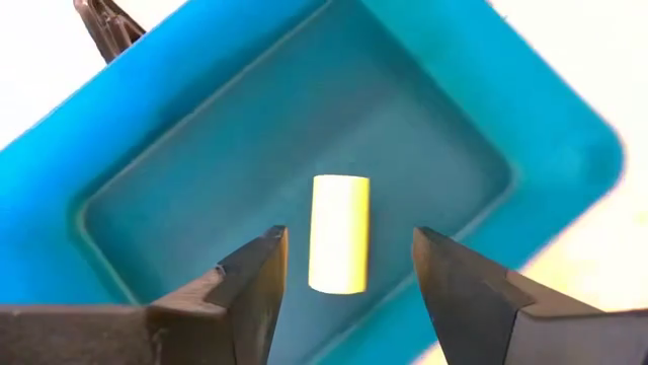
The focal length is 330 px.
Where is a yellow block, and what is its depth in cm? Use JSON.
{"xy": [339, 233], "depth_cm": 18.6}
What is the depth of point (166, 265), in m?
0.206
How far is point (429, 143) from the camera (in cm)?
20.6
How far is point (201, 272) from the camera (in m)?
0.205
